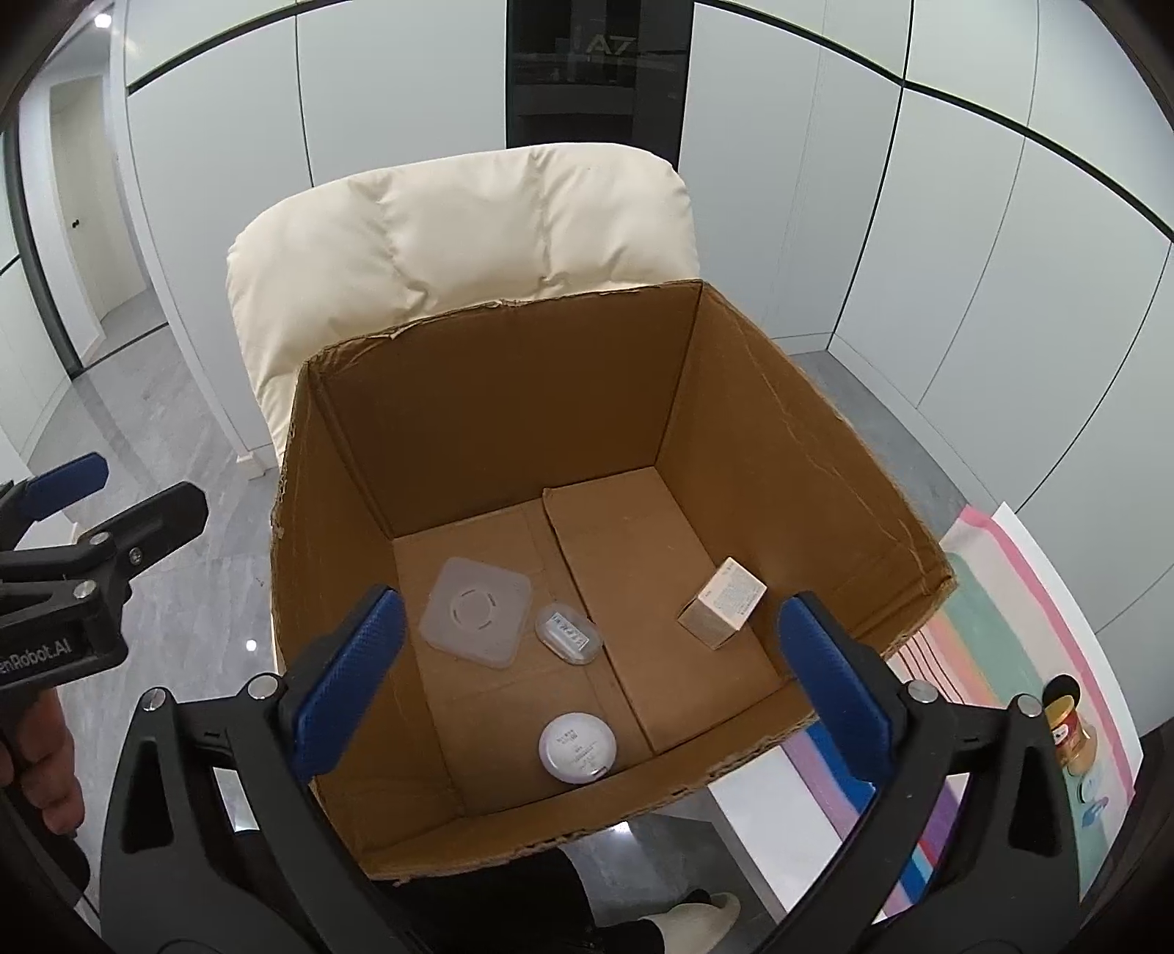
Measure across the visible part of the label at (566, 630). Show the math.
Physical size ≈ 3.7 cm
Endpoints: (550, 615), (584, 647)
Size in the image = √((584 - 550)² + (647 - 615)²) = 47 px
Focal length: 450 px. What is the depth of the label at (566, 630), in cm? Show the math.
Distance from the camera = focal length · physical size / size in the image = 450 · 3.7 / 47 = 35.4 cm
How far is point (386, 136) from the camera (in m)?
0.592
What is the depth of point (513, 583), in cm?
34.4
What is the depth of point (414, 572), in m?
0.378
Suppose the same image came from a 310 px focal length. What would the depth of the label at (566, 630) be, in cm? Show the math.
Distance from the camera = focal length · physical size / size in the image = 310 · 3.7 / 47 = 24.4 cm
